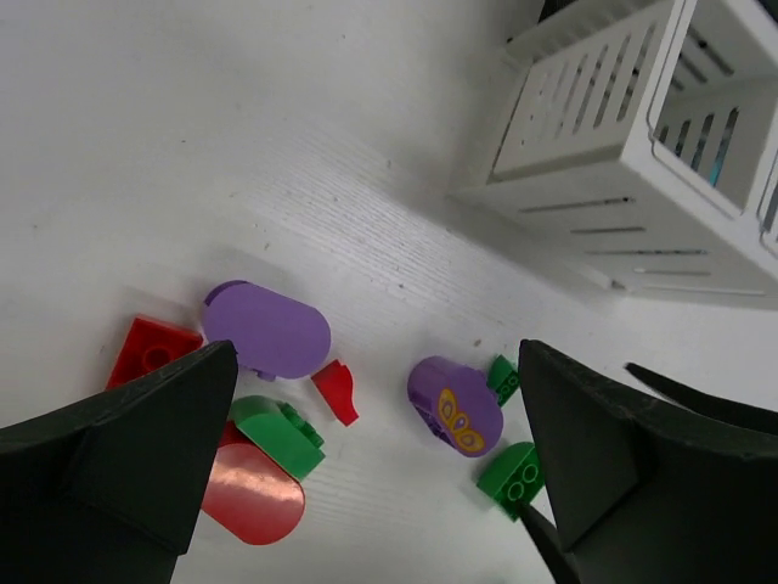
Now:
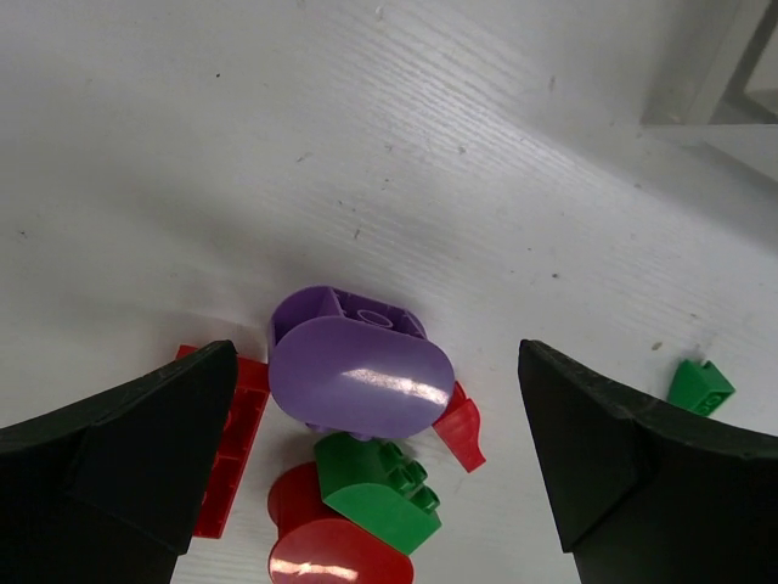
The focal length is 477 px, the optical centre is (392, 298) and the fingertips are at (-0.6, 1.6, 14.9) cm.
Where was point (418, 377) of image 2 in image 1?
[307, 332]
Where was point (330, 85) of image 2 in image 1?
[251, 153]
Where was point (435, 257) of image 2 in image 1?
[320, 266]
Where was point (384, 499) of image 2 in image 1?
[282, 428]
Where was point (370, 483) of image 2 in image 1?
[271, 414]
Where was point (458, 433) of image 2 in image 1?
[337, 393]
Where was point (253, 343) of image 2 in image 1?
[190, 320]
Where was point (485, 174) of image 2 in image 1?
[350, 215]
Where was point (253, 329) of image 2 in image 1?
[191, 309]
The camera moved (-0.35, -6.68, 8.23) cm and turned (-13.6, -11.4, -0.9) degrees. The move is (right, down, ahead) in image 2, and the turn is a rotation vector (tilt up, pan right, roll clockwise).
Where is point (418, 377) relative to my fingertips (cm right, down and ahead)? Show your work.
In image 1: (307, 332)
Lens distortion: small
Corrected for the turn = (307, 332) rotated by (13.6, 11.4, 0.9) degrees = (403, 217)
Parallax in y = 217 − 377 = -160 px
Pixels from centre = 217 − 298 = -81 px
Depth = (focal length × move down − pixels from centre × move ahead) ÷ parallax = (477 × (-6.68) − (-81) × 8.23) ÷ (-160) = (-3186.36 − (-666.63)) ÷ (-160) = -2519.73 ÷ (-160) = 15.7 cm
Right of the camera = (x − centre x) × depth ÷ focal length = (418 − 392) × 15.7 ÷ 477 = 0.9 cm
Down from the camera = (y − centre y) × depth ÷ focal length = (377 − 298) × 15.7 ÷ 477 = 2.6 cm
Offset = (right, down, depth) − fingertips = (0.9, 2.6, 15.7) − (-0.6, 1.6, 14.9) = (1.5, 1.0, 0.8) cm
Between the fingers? maybe
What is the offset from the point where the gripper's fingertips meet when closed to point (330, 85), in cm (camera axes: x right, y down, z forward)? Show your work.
In image 1: (251, 153)
Lens distortion: small
Corrected for the turn = (251, 153) rotated by (13.6, 11.4, 0.9) degrees = (344, 24)
Parallax in y = 24 − 85 = -61 px
Pixels from centre = 24 − 298 = -274 px
Depth = (focal length × move down − pixels from centre × move ahead) ÷ parallax = (477 × (-6.68) − (-274) × 8.23) ÷ (-61) = (-3186.36 − (-2255.02)) ÷ (-61) = -931.34 ÷ (-61) = 15.3 cm
Right of the camera = (x − centre x) × depth ÷ focal length = (330 − 392) × 15.3 ÷ 477 = -2.0 cm
Down from the camera = (y − centre y) × depth ÷ focal length = (85 − 298) × 15.3 ÷ 477 = -6.8 cm
Offset = (right, down, depth) − fingertips = (-2.0, -6.8, 15.3) − (-0.6, 1.6, 14.9) = (-1.4, -8.4, 0.4) cm
Between the fingers? no
